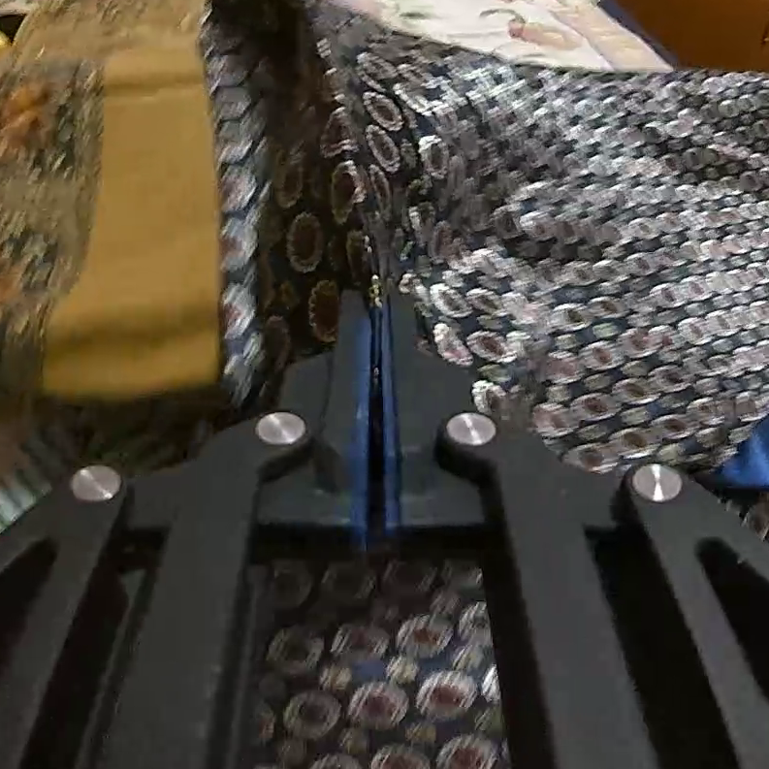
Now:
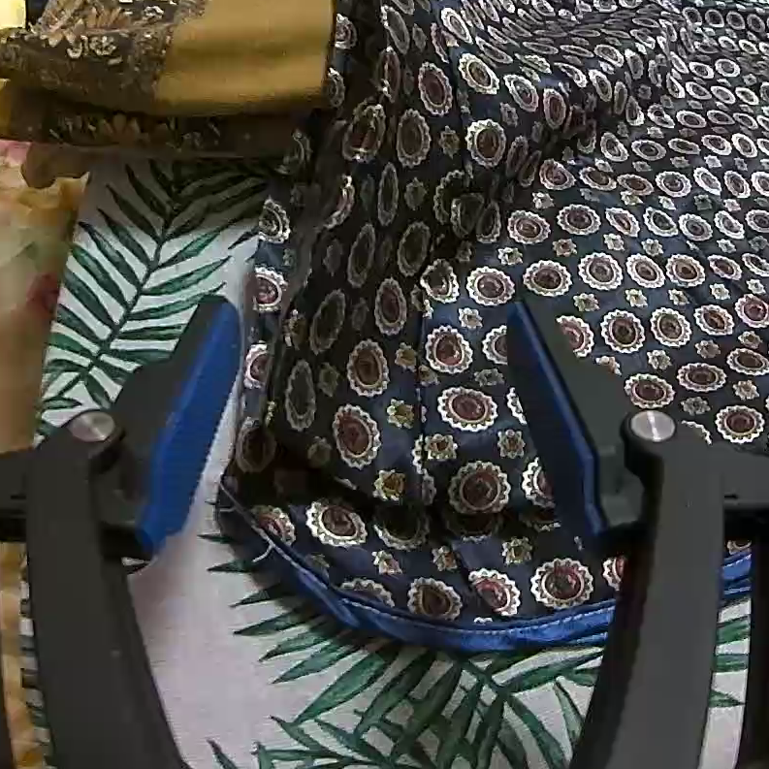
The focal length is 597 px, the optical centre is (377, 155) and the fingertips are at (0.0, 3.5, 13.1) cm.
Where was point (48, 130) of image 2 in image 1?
out of view
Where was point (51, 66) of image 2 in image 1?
out of view
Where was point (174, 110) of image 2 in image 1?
[62, 397]
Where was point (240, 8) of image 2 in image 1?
[120, 261]
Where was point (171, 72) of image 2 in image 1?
[51, 364]
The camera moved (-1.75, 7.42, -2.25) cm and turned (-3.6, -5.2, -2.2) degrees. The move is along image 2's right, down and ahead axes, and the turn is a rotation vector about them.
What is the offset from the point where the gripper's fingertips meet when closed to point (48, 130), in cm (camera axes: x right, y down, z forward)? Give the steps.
In image 1: out of view, so can't triangulate
Depth ≈ 18.2 cm
Right of the camera ≈ -11.2 cm
Down from the camera ≈ -0.9 cm
Offset = (right, down, depth) - fingertips = (-11.2, -0.9, 18.2) - (0.0, 3.5, 13.1) = (-11.2, -4.4, 5.1) cm
Between the fingers? no
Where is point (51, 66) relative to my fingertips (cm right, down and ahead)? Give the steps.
In image 1: out of view, so can't triangulate
Depth ≈ 17.0 cm
Right of the camera ≈ -10.5 cm
Down from the camera ≈ -2.9 cm
Offset = (right, down, depth) - fingertips = (-10.5, -2.9, 17.0) - (0.0, 3.5, 13.1) = (-10.5, -6.4, 3.9) cm
Between the fingers? no
